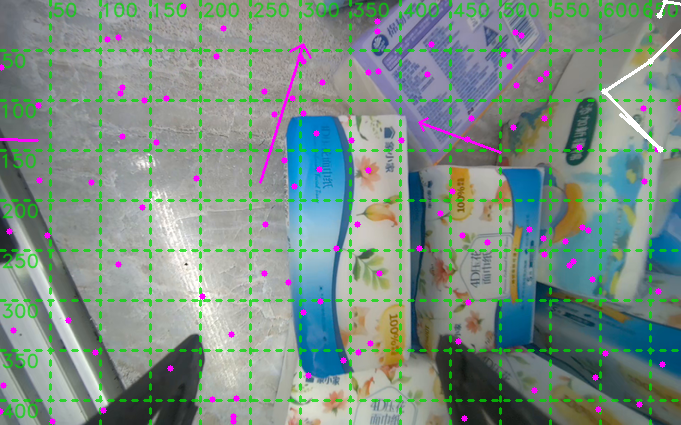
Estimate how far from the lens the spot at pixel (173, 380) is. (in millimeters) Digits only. 75
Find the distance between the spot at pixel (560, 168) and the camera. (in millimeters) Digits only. 181
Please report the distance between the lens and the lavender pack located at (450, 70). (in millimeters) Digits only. 174
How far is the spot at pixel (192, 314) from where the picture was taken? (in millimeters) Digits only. 201
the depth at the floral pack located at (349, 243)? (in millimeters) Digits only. 131
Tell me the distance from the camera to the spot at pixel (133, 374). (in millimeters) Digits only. 195
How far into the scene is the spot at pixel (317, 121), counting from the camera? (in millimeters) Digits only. 123
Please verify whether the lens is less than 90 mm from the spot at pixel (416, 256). no
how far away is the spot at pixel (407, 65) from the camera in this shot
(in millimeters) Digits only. 167
